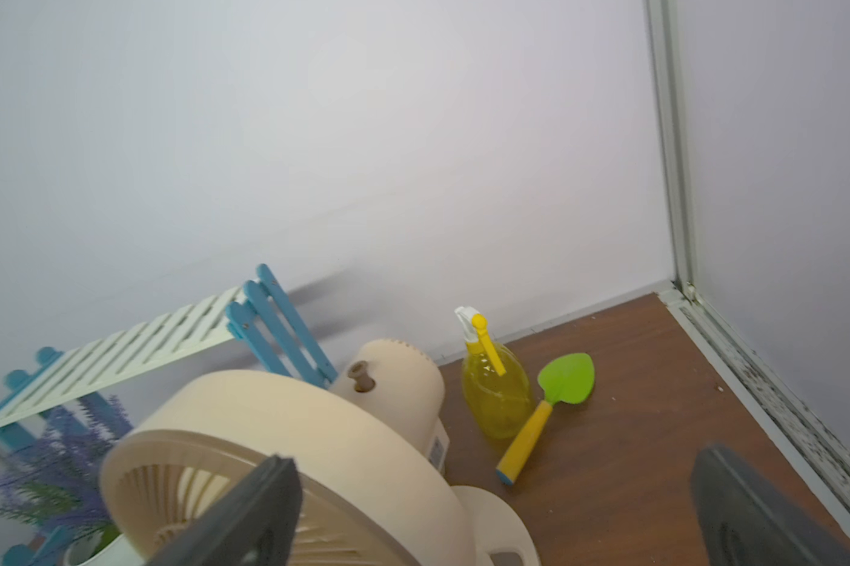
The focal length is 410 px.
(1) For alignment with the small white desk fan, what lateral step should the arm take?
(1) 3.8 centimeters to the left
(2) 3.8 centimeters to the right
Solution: 1
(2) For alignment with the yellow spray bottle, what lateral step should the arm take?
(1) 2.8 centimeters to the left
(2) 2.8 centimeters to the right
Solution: 2
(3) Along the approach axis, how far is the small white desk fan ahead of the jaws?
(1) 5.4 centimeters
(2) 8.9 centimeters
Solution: 1
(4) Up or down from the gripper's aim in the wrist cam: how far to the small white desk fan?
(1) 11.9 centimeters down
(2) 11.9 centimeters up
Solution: 1
